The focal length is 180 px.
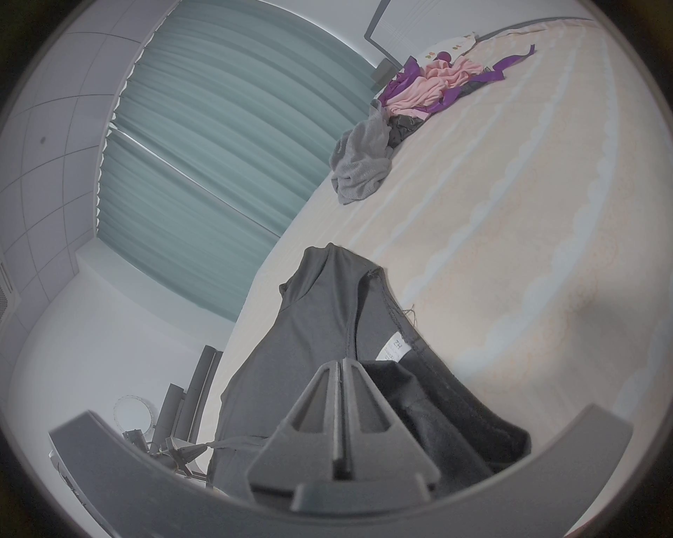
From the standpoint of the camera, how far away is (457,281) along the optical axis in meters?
0.116

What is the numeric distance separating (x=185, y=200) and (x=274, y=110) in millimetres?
1205

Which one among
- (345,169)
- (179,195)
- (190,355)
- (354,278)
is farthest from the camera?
(190,355)

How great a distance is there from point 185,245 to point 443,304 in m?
2.384

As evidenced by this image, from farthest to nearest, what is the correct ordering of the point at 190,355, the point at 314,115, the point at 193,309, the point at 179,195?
the point at 193,309 → the point at 190,355 → the point at 179,195 → the point at 314,115

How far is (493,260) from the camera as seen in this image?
0.099m

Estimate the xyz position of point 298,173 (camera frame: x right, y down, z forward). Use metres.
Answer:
(-0.322, -0.804, 1.409)

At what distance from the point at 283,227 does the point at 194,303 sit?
1.746m

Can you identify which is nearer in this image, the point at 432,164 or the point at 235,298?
the point at 432,164

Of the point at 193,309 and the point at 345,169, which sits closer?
the point at 345,169

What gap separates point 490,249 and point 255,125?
5.690ft

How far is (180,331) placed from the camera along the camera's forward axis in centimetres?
176.3

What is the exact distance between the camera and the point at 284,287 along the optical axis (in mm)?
407

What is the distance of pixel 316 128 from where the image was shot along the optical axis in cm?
122.7

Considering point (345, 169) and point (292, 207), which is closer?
point (345, 169)

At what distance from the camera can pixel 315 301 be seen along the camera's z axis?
0.901 ft

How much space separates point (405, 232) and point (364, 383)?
6.49 inches

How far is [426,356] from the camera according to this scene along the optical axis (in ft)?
0.345

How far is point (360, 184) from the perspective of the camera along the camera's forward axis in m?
0.310

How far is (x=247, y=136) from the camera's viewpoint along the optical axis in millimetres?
1193

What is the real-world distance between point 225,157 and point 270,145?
0.420 m

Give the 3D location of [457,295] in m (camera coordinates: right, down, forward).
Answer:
(0.084, 0.018, 0.112)

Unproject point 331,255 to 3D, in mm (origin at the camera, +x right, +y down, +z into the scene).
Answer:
(-8, -22, 287)
